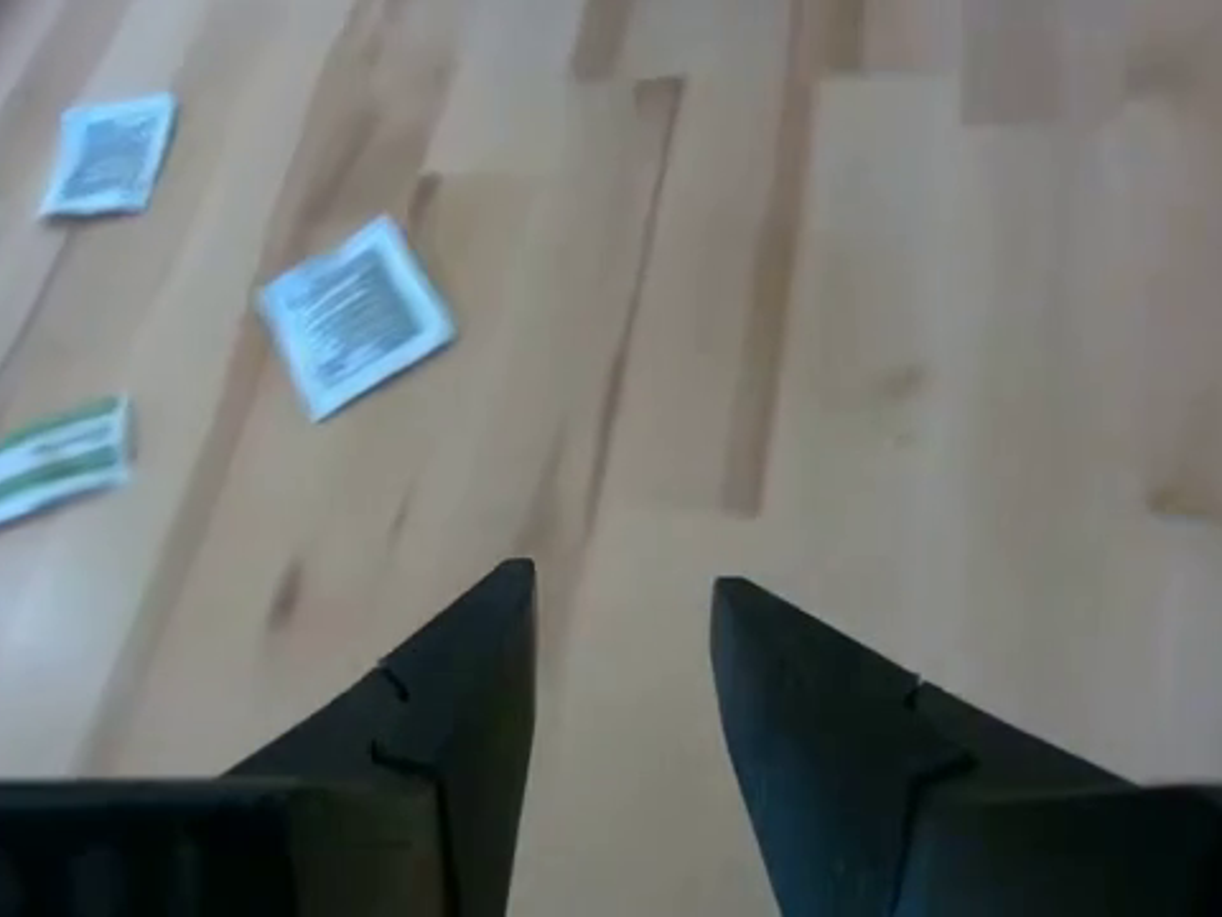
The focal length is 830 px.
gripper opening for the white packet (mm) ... 53
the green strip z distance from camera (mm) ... 276
